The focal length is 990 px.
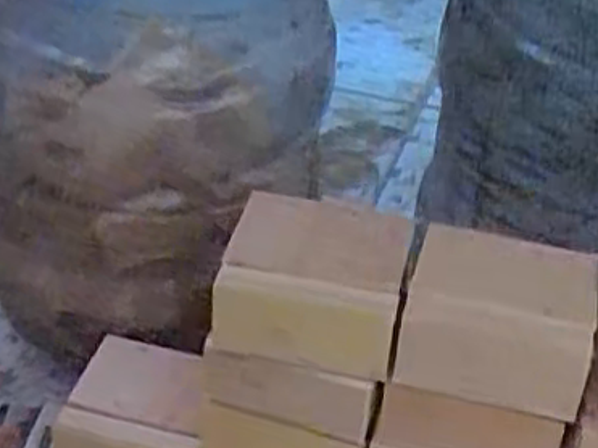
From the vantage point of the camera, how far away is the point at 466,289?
19.01 inches

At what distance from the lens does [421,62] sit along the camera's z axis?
4.013ft

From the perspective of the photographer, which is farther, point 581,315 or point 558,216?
point 558,216

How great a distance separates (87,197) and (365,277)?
7.73 inches

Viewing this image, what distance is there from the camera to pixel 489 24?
2.063 ft

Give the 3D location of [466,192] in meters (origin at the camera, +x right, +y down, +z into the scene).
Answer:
(0.117, -0.022, 0.686)

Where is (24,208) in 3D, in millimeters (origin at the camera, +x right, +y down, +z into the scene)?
(-174, -10, 636)

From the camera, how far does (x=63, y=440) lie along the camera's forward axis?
1.989ft

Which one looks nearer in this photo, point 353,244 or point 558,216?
point 353,244

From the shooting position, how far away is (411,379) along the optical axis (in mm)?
492

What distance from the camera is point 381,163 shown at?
3.236ft

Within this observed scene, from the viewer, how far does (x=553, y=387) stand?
47.4cm

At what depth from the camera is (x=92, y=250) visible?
0.616 meters

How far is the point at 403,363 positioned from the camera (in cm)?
48.9

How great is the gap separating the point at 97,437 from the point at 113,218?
13.3cm

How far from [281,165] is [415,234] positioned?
0.463 ft

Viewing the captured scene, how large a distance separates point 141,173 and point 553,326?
0.270 m

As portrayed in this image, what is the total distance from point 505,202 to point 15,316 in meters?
0.353

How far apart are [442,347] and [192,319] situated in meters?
0.217

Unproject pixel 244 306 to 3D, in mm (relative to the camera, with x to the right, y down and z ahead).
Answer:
(-27, 42, 499)
